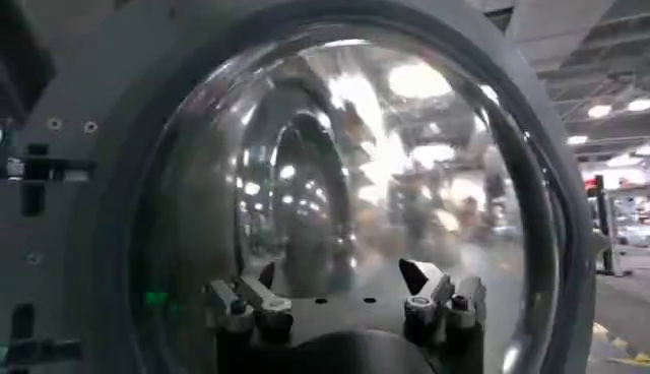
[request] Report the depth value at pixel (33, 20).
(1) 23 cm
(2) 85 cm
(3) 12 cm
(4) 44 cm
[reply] (1)
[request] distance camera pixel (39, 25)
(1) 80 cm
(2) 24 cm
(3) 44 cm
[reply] (2)
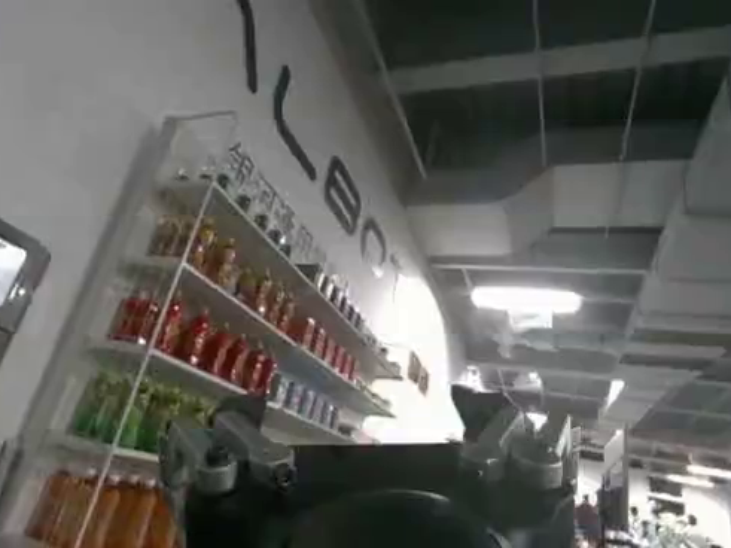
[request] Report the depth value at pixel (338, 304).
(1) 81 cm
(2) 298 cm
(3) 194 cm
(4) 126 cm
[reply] (2)
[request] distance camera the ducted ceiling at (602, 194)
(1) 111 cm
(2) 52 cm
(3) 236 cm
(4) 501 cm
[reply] (4)
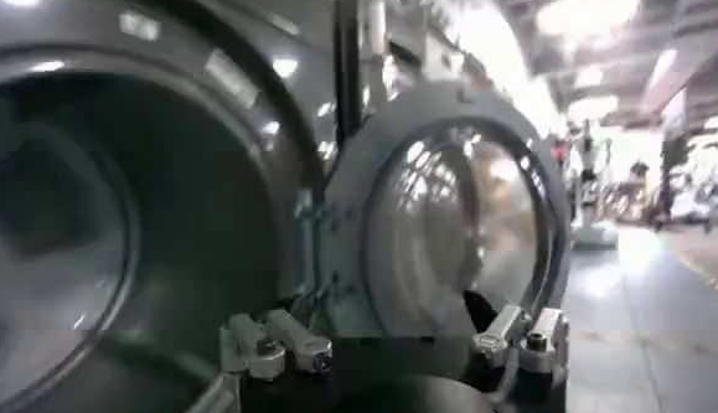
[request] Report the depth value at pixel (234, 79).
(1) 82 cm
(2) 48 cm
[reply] (2)
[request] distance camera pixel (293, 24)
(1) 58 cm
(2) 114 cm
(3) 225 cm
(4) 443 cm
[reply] (1)
